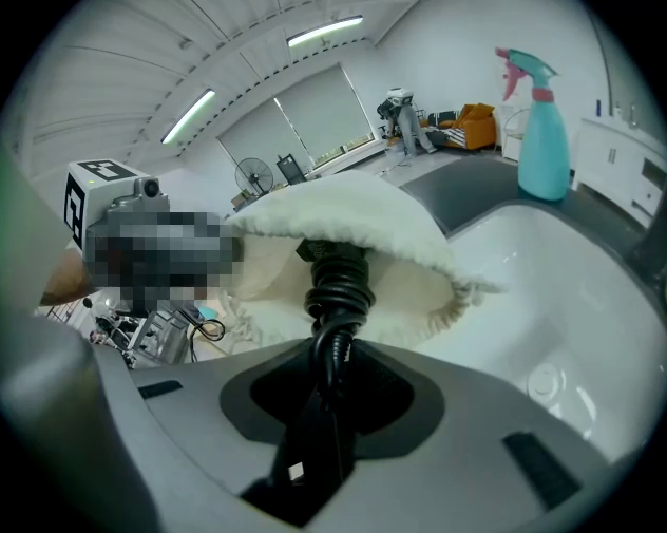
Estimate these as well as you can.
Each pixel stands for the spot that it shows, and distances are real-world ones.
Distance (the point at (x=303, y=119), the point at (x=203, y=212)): 3.73 m
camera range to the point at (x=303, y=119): 2.94 m
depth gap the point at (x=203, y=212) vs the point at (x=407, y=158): 1.30 m
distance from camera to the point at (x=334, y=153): 3.60 m
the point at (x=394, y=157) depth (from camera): 2.83 m
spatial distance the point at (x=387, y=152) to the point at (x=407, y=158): 0.62 m
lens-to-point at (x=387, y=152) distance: 2.86 m
